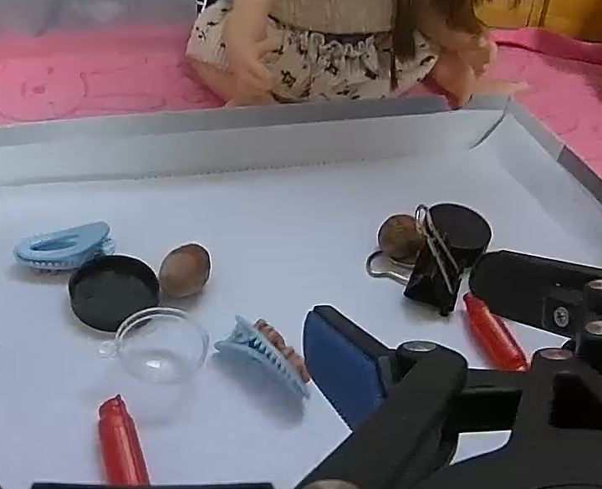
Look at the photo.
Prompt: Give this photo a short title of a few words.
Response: Gripper over a tray of small items

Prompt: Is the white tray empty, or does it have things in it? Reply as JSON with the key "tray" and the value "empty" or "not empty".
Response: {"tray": "not empty"}

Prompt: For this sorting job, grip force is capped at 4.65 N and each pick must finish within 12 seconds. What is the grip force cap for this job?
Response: The grip force is capped at 4.65 N.

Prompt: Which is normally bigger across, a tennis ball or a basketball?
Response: A basketball is normally bigger across than a tennis ball.

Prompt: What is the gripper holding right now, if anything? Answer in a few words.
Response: Nothing; it isn't holding anything

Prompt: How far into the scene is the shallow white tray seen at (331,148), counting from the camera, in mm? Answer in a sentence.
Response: It's roughly 311 mm from the lens.

